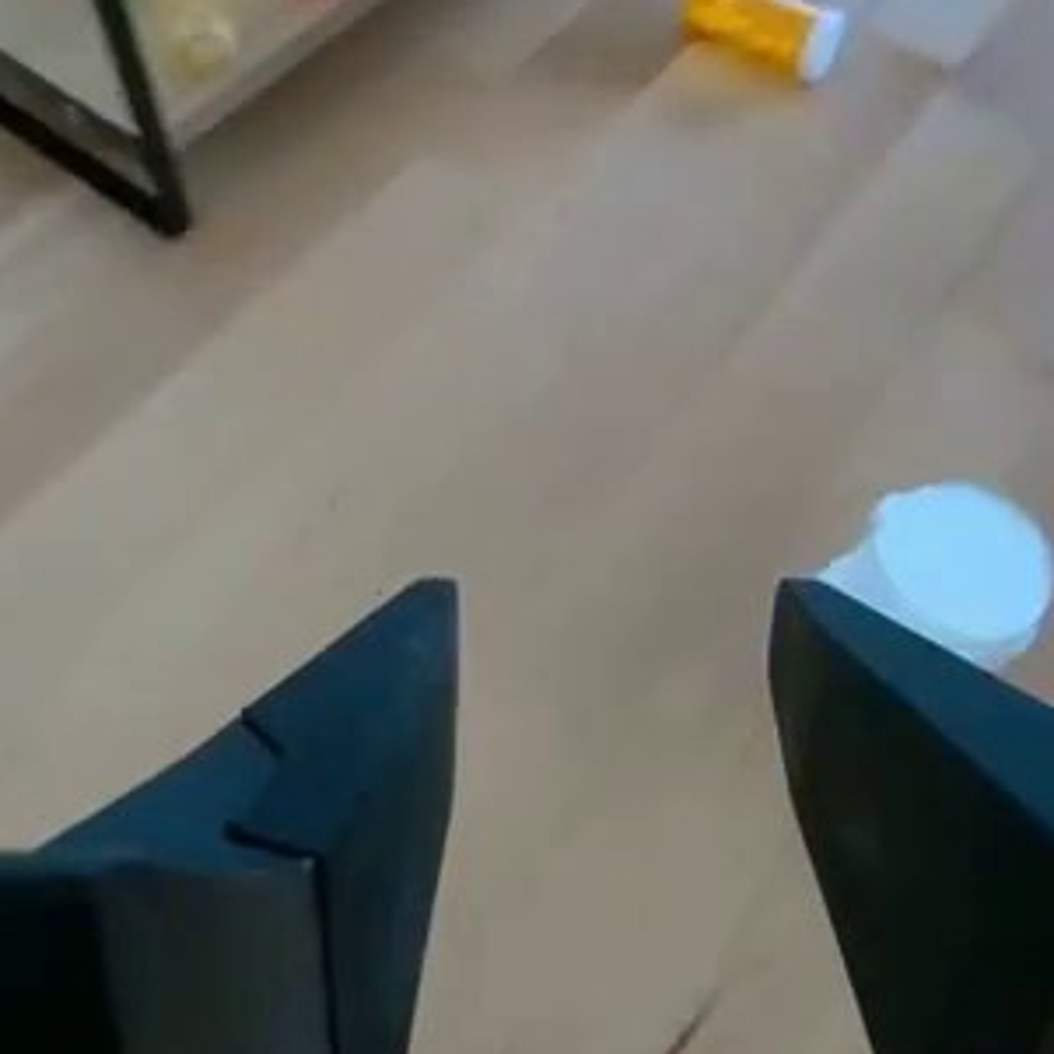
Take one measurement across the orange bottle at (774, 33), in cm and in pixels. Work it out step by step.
Real size: about 6.6 cm
Edges: (684, 2), (836, 55)
Size in pixels = sqrt((836 - 684)^2 + (55 - 2)^2) = 161 px
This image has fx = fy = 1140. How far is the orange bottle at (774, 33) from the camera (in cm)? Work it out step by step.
Distance from the camera = focal length * real size / size in pixels = 1140 * 6.6 / 161 = 46.7 cm
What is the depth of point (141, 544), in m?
0.339
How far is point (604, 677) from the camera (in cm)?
32.3
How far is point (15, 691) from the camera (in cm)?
31.3
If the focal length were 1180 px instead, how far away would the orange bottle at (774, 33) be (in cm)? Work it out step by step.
Distance from the camera = focal length * real size / size in pixels = 1180 * 6.6 / 161 = 48.4 cm
